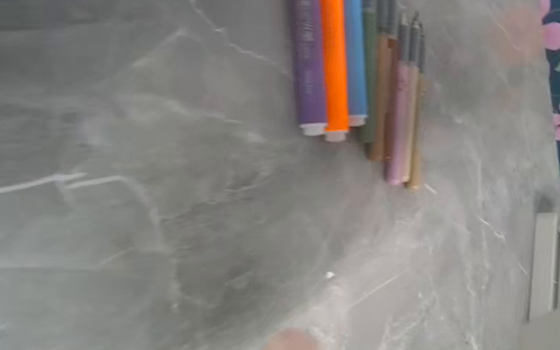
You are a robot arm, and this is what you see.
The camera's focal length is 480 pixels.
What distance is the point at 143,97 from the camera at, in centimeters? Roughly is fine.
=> roughly 22 cm
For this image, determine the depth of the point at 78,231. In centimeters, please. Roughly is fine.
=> roughly 20 cm
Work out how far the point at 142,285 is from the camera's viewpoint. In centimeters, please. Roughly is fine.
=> roughly 22 cm
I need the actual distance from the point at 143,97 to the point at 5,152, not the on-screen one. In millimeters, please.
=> roughly 51 mm
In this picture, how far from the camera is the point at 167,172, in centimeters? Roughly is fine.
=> roughly 23 cm
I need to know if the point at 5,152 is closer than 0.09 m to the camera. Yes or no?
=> no
